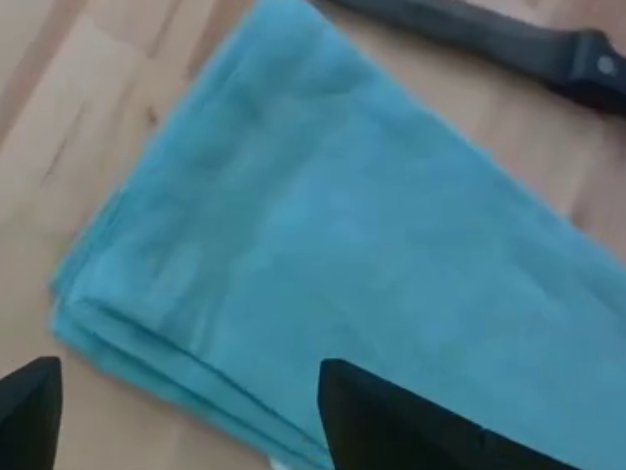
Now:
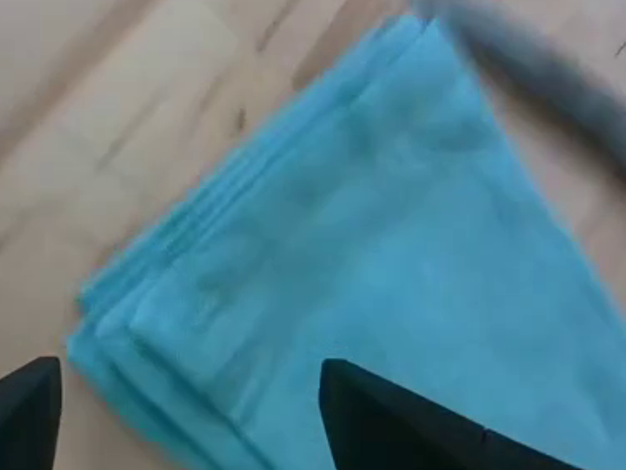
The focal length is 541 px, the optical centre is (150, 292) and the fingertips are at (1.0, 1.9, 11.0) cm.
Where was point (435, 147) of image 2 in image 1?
[318, 95]
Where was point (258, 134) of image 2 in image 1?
[165, 121]
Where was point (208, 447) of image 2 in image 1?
[177, 376]
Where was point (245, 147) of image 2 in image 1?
[157, 134]
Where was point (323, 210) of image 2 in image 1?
[231, 169]
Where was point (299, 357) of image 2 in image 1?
[239, 291]
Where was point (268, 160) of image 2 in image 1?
[174, 141]
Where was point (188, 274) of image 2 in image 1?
[128, 245]
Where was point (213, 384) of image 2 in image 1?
[166, 325]
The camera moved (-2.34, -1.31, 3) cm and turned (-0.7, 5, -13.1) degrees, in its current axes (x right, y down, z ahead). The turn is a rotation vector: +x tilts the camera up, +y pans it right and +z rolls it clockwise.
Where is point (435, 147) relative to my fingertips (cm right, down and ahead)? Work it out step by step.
Same point in image 1: (318, 95)
Lens distortion: small
With the camera's turn undone = (318, 95) rotated by (0.7, -5, 13.1) degrees = (308, 130)
Parallax in x = 308 - 435 = -127 px
Pixels from centre = 308 - 150 = 158 px
Depth = (focal length · move right - pixels from centre · move ahead) / parallax = (541 · (-2.34) - 158 · 3) / (-127) = (-1265.94 - 474) / (-127) = -1739.94 / (-127) = 13.7 cm
Right of the camera = (x - centre x) · depth / focal length = (435 - 150) · 13.7 / 541 = 7.2 cm
Down from the camera = (y - centre y) · depth / focal length = (147 - 292) · 13.7 / 541 = -3.7 cm
From the fingertips = (right, down, depth) - fingertips = (7.2, -3.7, 13.7) - (1.0, 1.9, 11.0) = (6.2, -5.6, 2.7) cm
Would the fingertips close on that exact spot? no
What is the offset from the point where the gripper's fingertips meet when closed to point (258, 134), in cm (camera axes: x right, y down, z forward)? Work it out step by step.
Same point in image 1: (165, 121)
Lens distortion: small
With the camera's turn undone = (165, 121) rotated by (0.7, -5, 13.1) degrees = (157, 117)
Parallax in x = 157 - 258 = -101 px
Pixels from centre = 157 - 150 = 7 px
Depth = (focal length · move right - pixels from centre · move ahead) / parallax = (541 · (-2.34) - 7 · 3) / (-101) = (-1265.94 - 21) / (-101) = -1286.94 / (-101) = 12.7 cm
Right of the camera = (x - centre x) · depth / focal length = (258 - 150) · 12.7 / 541 = 2.5 cm
Down from the camera = (y - centre y) · depth / focal length = (134 - 292) · 12.7 / 541 = -3.7 cm
From the fingertips = (right, down, depth) - fingertips = (2.5, -3.7, 12.7) - (1.0, 1.9, 11.0) = (1.5, -5.6, 1.7) cm
Would the fingertips close on that exact spot? no
